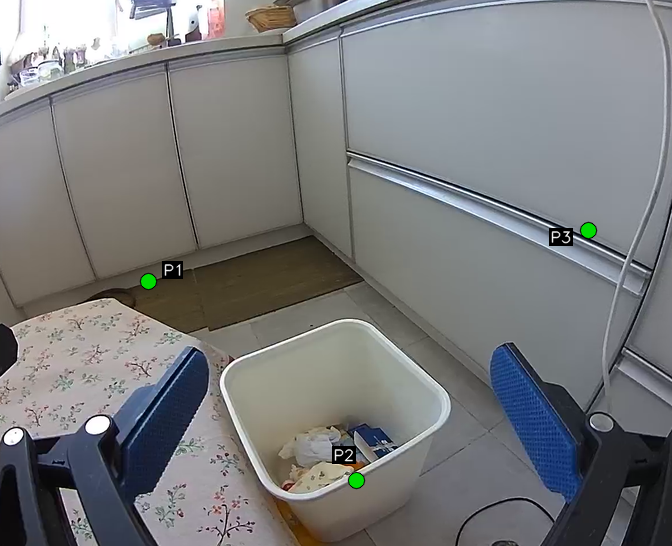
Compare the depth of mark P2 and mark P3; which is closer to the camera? mark P2
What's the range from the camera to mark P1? 115.5 cm
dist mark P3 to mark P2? 38.3 cm
